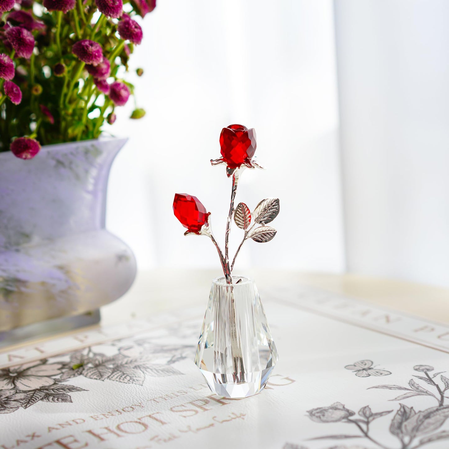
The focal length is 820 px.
Seen from the camera, the faceted glass vase at pixel x=235, y=341 lies at a depth of 0.450 m.
The camera's distance to the flower arrangement at pixel x=241, y=213 comes out to 0.453 m.
Ranking the silver flower sepal at pixel x=238, y=169 and the spot at pixel x=69, y=278 by depth, the farther comes out as the spot at pixel x=69, y=278.
From where the picture was taken, the crystal rose figurine at pixel x=233, y=297 is about 0.452 m away.
Comparing the silver metal stem at pixel x=229, y=224 with the spot at pixel x=75, y=262, the object at greater depth is the spot at pixel x=75, y=262.
From the lens, the spot at pixel x=381, y=313 is about 0.597 m away.
From the viewpoint of this photo, the spot at pixel x=430, y=357 is 0.501 m away.
The direct distance between the crystal rose figurine at pixel x=233, y=297 and the faceted glass vase at pixel x=235, y=341 works out to 0.024 m.
